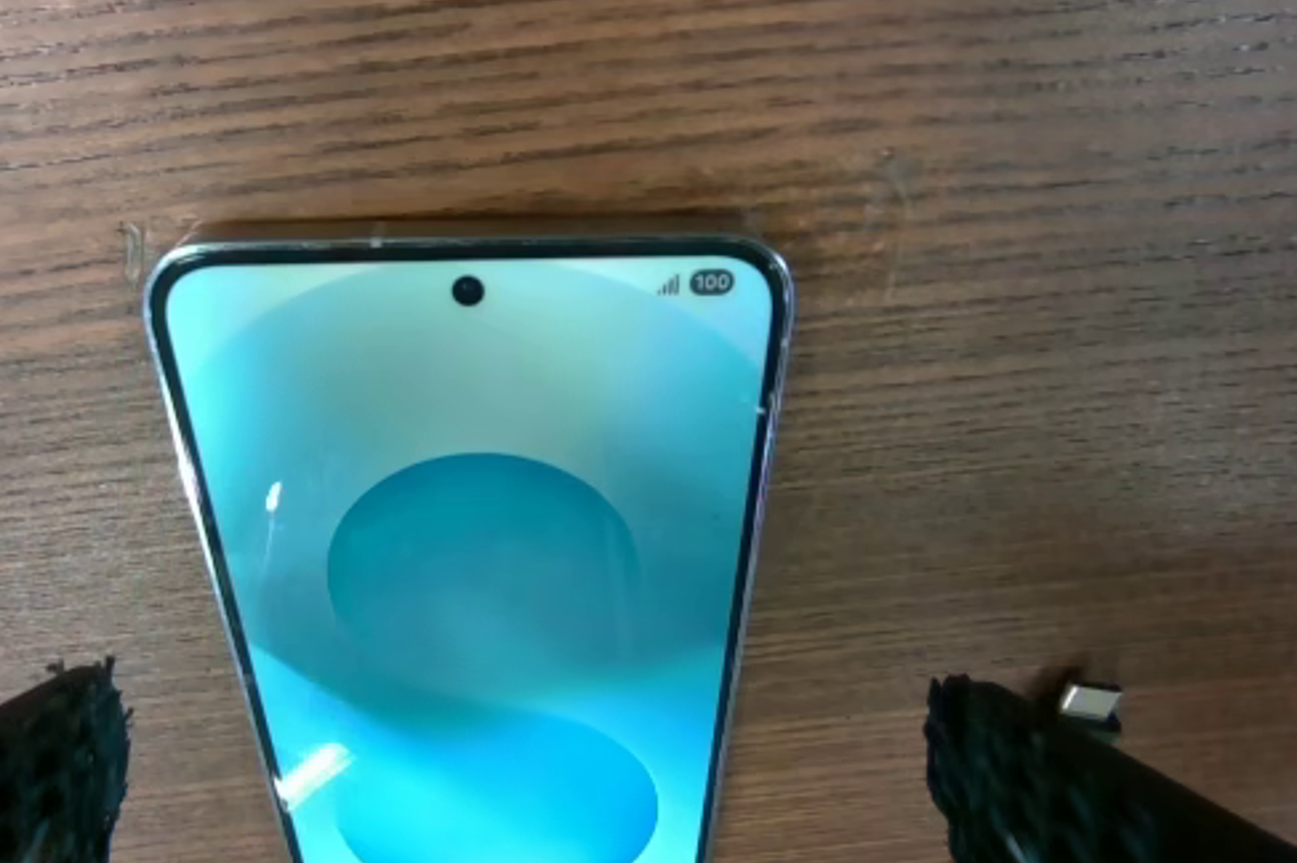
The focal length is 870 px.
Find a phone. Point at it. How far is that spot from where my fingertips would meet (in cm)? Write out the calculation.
Where the fingertips would meet: pixel (536, 720), depth ≈ 9.5 cm
Phone: pixel (475, 403), depth ≈ 10.0 cm
Forward = object depth - fingertip depth = 10.0 - 9.5 = 0.5 cm
Right of the fingertips ≈ -0.7 cm
Down from the fingertips ≈ -3.5 cm
Distance = √(forward² + right² + down²) = √(0.5² + (-0.7)² + (-3.5)²) = 3.6 cm
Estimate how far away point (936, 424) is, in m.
0.116
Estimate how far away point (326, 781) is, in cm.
13.4
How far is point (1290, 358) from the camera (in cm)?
11.4
